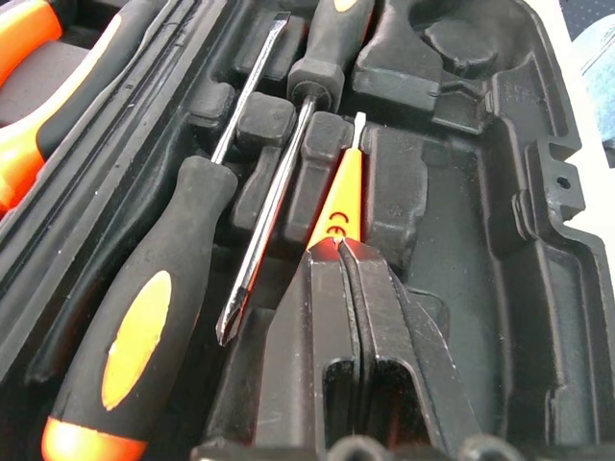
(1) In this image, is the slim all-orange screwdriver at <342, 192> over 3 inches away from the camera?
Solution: yes
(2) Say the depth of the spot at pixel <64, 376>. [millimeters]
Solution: 86 millimeters
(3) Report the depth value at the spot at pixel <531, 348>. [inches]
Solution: 4.3 inches
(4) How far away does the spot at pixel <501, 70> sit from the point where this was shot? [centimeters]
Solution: 17.3 centimeters
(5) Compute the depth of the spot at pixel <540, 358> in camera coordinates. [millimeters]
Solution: 104 millimeters
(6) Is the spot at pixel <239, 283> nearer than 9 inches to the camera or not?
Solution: yes
